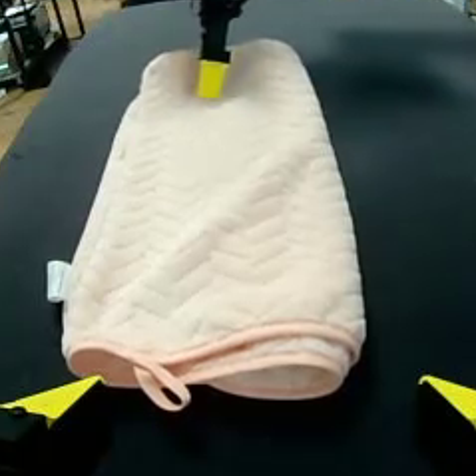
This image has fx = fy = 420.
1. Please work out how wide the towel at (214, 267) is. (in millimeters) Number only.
180
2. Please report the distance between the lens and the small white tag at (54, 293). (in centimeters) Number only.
27.7
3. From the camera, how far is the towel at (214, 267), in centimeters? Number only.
24.7
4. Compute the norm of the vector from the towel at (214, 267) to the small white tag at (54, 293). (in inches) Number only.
5.0
